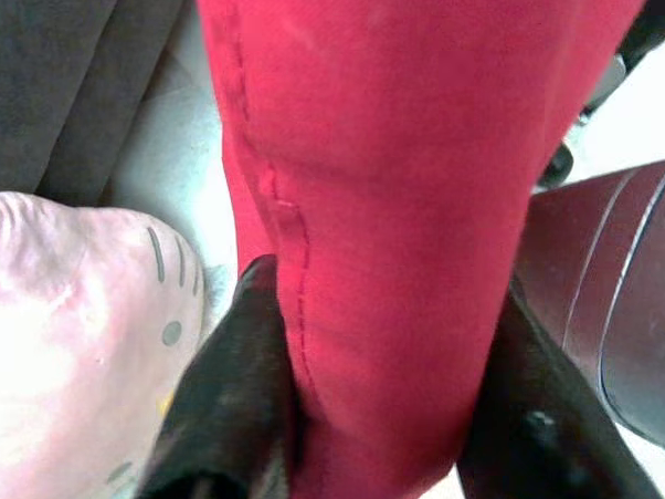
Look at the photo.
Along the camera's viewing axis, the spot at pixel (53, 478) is 46.7 cm out.
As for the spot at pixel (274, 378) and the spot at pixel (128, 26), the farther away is the spot at pixel (128, 26).
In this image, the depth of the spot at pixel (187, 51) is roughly 70.0 cm.
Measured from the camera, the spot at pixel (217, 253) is 70.1 cm away.
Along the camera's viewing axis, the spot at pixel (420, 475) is 6.4 cm out.
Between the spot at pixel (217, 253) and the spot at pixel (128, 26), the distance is 33.2 cm.
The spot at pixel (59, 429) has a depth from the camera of 45.5 cm.
